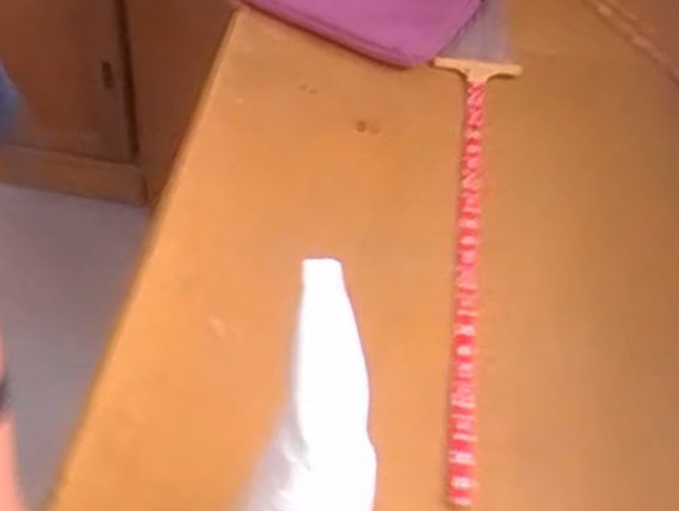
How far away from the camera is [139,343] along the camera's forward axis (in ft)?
2.46

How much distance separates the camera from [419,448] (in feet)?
2.34

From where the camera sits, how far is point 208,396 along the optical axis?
724 mm

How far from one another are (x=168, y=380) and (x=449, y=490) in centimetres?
22.1

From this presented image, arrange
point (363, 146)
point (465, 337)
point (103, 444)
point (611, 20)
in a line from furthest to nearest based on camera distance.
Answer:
point (611, 20), point (363, 146), point (465, 337), point (103, 444)

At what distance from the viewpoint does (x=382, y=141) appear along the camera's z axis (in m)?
0.91

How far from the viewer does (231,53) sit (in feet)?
3.12

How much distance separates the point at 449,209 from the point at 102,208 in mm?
888

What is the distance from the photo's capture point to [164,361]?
74.2cm

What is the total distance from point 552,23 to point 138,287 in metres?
0.56

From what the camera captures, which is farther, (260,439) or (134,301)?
(134,301)

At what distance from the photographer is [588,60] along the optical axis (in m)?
1.03

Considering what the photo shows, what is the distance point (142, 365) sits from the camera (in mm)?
737

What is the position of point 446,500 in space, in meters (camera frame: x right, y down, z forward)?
(0.075, 0.170, 0.695)

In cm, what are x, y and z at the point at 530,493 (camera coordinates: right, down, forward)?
(13.5, 16.7, 70.0)

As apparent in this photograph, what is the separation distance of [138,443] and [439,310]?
0.26m

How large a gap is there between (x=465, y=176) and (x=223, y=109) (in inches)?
9.27

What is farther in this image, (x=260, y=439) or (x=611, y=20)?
(x=611, y=20)

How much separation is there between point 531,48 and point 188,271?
48.2 cm

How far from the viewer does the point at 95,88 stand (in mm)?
1457

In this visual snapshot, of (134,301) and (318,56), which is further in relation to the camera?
(318,56)

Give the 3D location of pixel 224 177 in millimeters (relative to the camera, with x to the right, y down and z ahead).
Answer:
(-103, -70, 857)

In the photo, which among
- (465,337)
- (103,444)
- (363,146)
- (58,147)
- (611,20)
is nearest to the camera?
(103,444)
